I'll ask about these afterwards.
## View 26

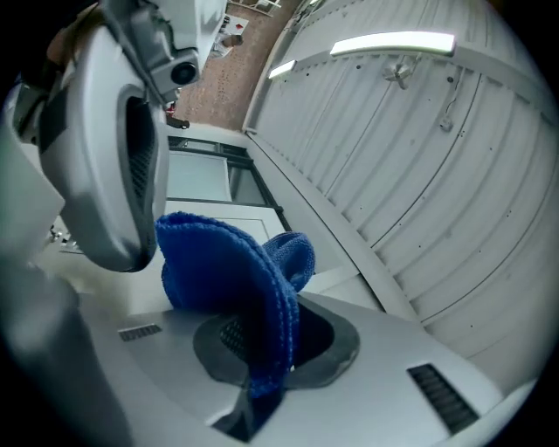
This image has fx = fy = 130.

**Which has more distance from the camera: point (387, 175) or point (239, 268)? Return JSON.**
{"result": "point (387, 175)"}

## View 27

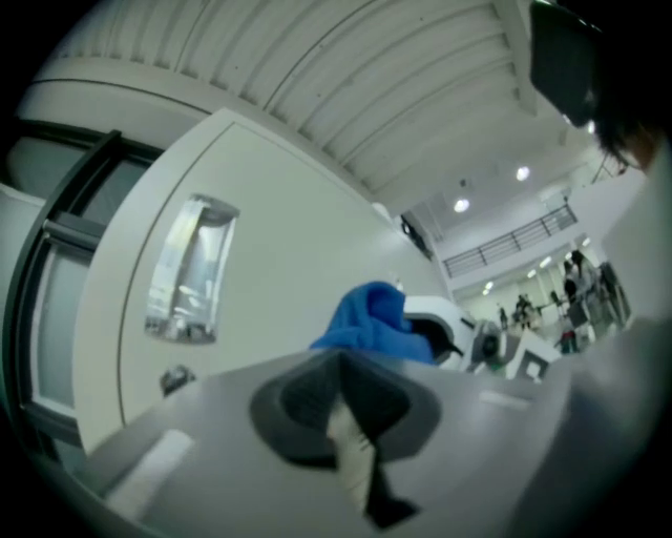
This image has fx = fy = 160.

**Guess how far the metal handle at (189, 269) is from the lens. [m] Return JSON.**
{"result_m": 0.08}

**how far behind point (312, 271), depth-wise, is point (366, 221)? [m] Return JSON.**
{"result_m": 0.14}

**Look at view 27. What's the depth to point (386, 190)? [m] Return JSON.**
{"result_m": 1.45}

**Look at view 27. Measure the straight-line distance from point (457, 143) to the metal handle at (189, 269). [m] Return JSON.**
{"result_m": 1.73}

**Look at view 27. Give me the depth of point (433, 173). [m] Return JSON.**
{"result_m": 1.13}

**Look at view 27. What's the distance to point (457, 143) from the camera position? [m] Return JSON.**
{"result_m": 0.92}

